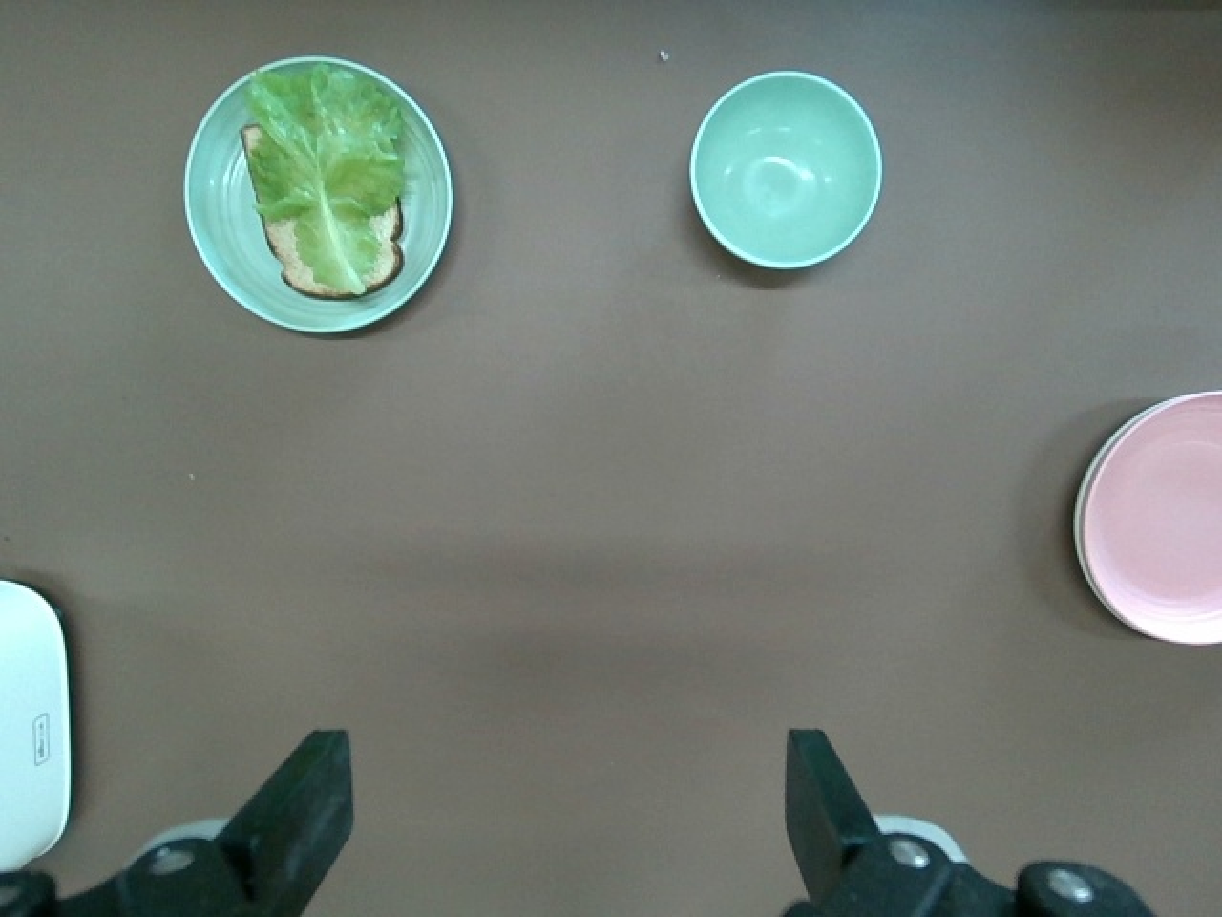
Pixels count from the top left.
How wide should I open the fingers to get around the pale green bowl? 13.6 cm
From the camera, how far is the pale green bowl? 55.3 cm
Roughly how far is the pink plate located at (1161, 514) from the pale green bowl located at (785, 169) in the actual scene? 40.2 cm
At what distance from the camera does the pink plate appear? 58.0 cm
